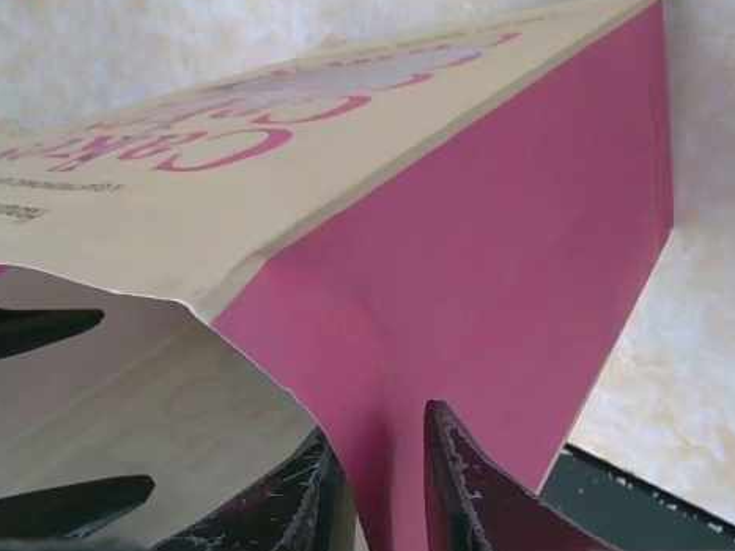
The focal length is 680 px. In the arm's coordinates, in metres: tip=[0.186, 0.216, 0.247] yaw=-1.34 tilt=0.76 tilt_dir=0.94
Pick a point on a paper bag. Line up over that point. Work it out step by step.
Paper bag: pixel (392, 207)
Spot straight below the gripper: (648, 233)
Error right in the picture ~ 0.001 m
Error up in the picture ~ 0.044 m
Picture right, in the arm's axes = (cos(yaw), sin(yaw)) = (cos(-1.34), sin(-1.34)) = (0.229, -0.973)
Picture up, in the arm's axes = (-sin(yaw), cos(yaw)) = (0.973, 0.229)
Move = error right * picture right + error up * picture up = 0.001 * (0.229, -0.973) + 0.044 * (0.973, 0.229) = (0.043, 0.009) m
Goal = tip + move = (0.186, 0.216) + (0.043, 0.009) = (0.229, 0.225) m
Distance to move = sqrt(0.043**2 + 0.009**2) = 0.044 m
Lined up to begin with (within 0.02 m)? 0.044 >= 0.02, so no
